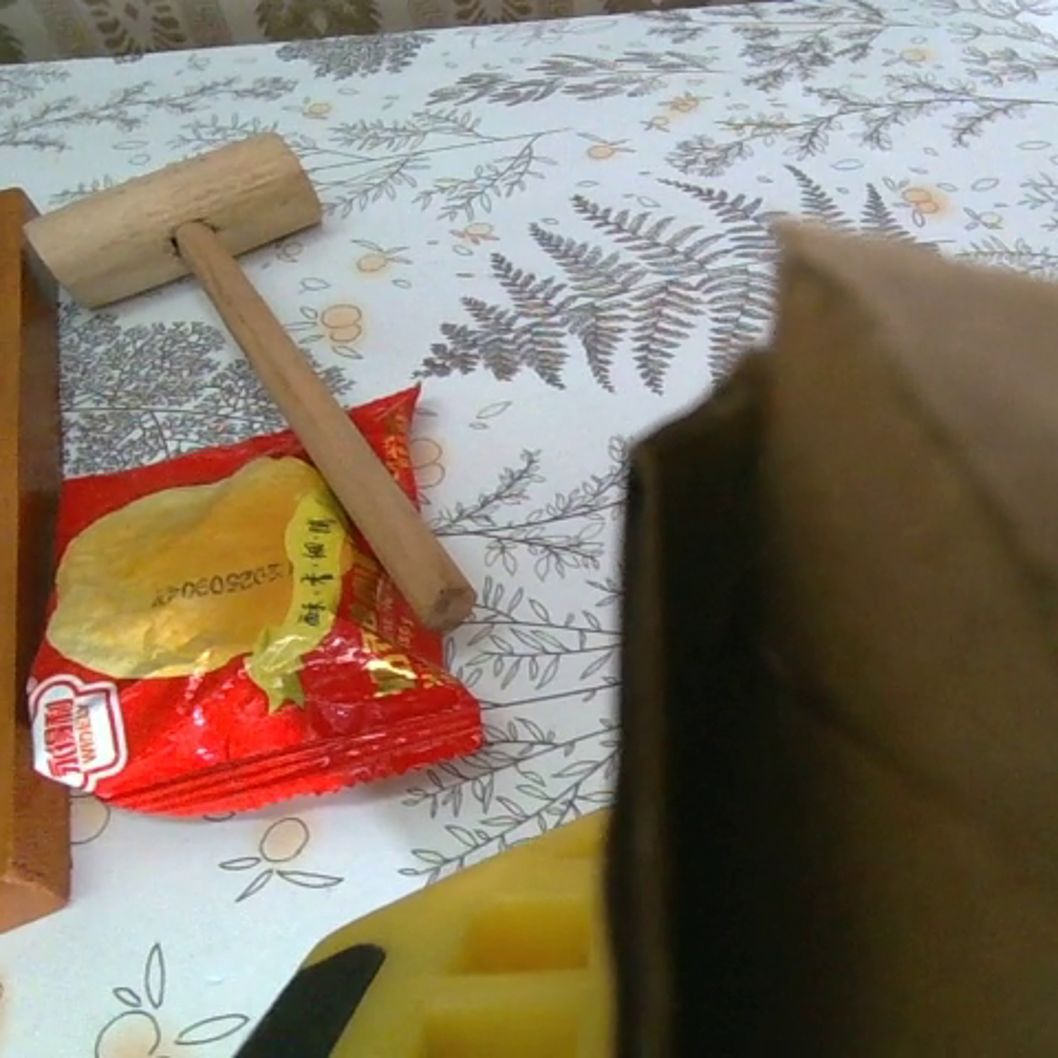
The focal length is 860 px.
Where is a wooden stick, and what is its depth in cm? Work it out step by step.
Position in the image: (411, 552)
Edges: (299, 439), (342, 408)
Size in pixels = √((342 − 299)² + (439 − 408)²) = 53 px
Real size ≈ 1.1 cm
Depth = focal length × real size ÷ size in pixels = 860 × 1.1 ÷ 53 = 17.8 cm
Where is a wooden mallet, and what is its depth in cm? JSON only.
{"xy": [179, 221], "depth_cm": 23.4}
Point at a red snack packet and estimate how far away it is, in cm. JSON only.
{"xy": [234, 662], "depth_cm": 15.2}
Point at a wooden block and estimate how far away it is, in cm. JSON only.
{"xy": [7, 838], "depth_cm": 14.0}
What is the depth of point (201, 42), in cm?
35.0
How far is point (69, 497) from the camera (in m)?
0.192
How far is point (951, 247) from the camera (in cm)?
26.0
